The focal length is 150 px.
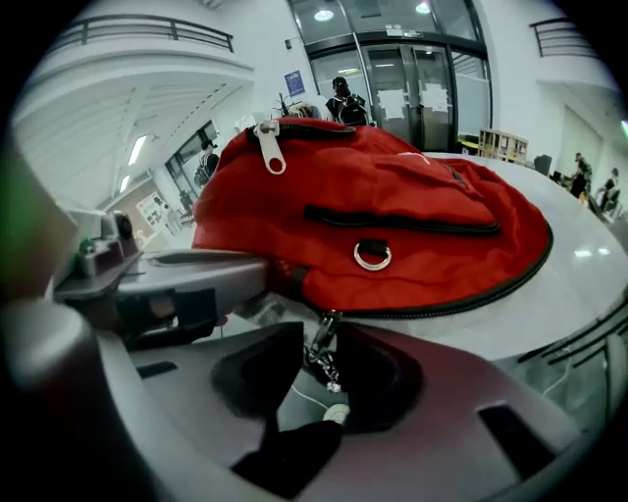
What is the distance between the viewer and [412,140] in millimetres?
2223

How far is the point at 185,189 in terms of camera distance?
3566mm

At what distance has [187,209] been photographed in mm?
3777

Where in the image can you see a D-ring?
[373,256]

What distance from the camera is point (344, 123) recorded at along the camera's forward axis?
1277mm

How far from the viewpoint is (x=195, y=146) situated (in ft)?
9.54

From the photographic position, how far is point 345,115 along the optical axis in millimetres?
1207

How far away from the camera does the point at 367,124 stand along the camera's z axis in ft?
4.25

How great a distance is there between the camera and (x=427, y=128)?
6.467 ft
